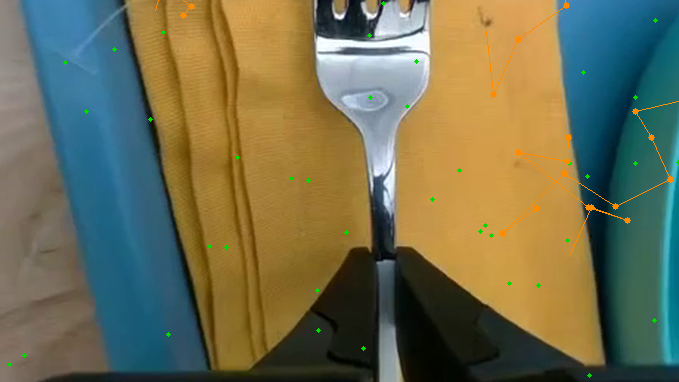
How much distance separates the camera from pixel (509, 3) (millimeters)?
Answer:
135 mm
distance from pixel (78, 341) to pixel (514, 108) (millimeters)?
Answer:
122 mm
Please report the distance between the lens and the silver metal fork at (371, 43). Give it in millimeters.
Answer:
92 mm
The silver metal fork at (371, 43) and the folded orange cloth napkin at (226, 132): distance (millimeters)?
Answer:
33 mm
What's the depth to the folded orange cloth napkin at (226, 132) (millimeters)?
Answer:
93 mm
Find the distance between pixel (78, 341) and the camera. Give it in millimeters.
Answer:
93 mm
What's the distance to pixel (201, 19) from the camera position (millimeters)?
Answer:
90 mm
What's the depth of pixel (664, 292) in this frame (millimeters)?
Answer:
132 mm
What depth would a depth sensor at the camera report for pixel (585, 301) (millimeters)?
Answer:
146 mm
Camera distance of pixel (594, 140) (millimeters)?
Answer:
168 mm
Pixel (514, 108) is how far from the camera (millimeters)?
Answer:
136 mm
